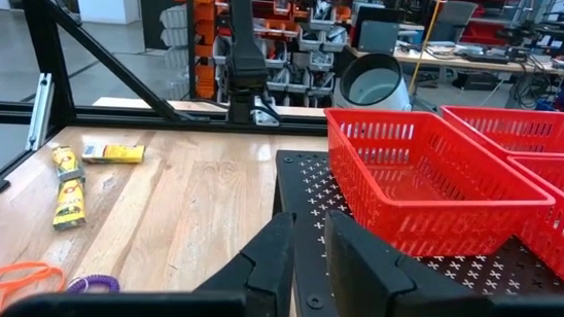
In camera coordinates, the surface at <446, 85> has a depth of 3.99 meters.
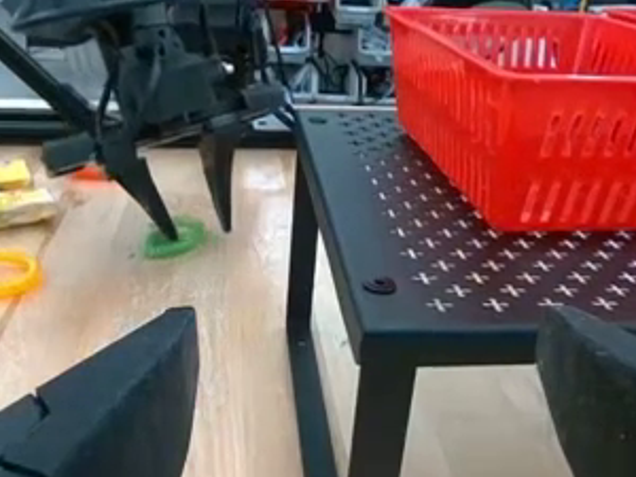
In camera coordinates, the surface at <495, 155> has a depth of 0.22 meters.
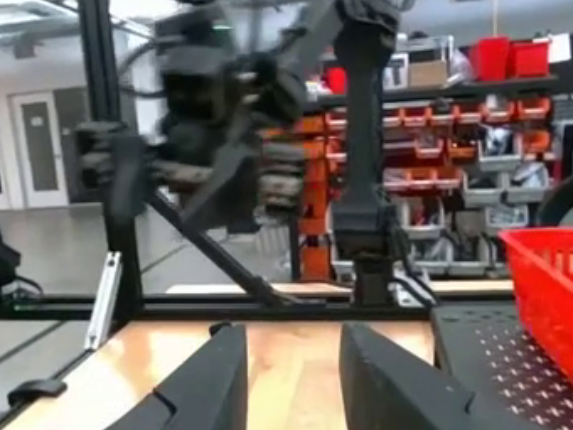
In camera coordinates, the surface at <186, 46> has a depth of 0.43 meters.
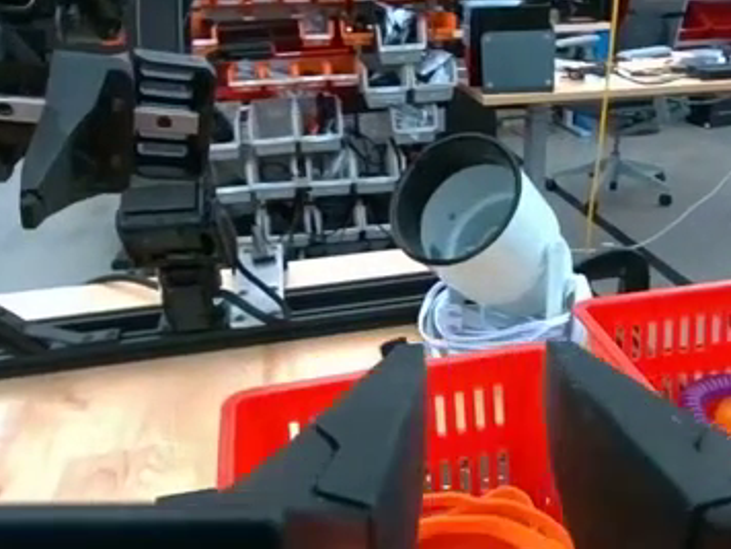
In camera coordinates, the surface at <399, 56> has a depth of 2.05 meters.
